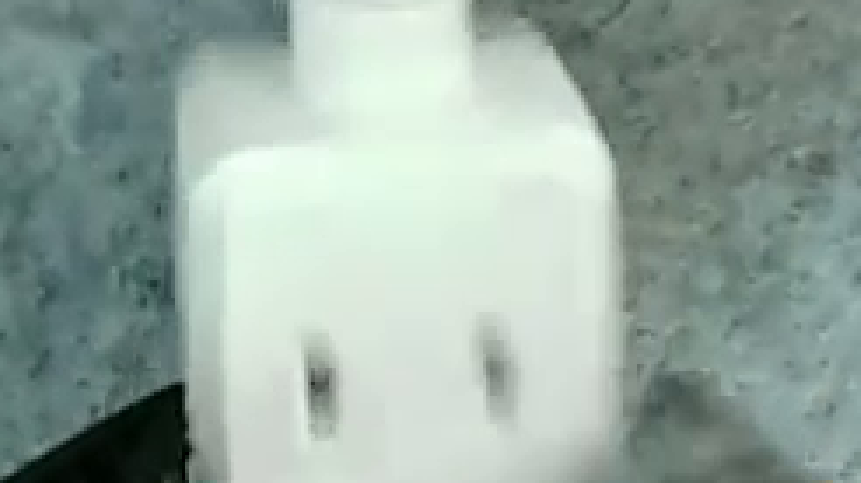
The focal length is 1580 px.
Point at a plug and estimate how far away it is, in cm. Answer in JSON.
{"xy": [400, 236], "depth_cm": 10.7}
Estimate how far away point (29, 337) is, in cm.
13.1
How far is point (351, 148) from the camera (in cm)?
10.6
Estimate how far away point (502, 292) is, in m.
0.109
